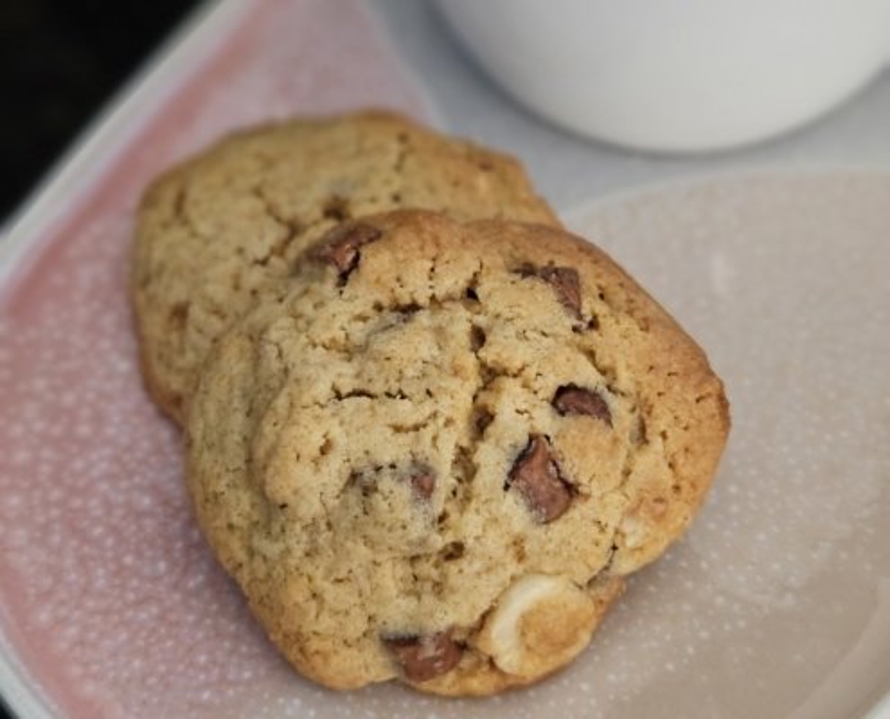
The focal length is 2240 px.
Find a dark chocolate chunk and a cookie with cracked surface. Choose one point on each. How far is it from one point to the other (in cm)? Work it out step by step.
Dark chocolate chunk: at (540, 480), depth ≈ 28.9 cm
Cookie with cracked surface: at (446, 450), depth ≈ 29.0 cm
Offset in the image plane ≈ 1.3 cm
Depth offset = 29.0 - 28.9 = 0.1 cm
Straight-line distance = √(offset in the image plane² + depth offset²) = √(1.3² + 0.1²) = 1.3 cm
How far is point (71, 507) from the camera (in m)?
0.325
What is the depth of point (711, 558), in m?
0.311
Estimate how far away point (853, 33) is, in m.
0.345
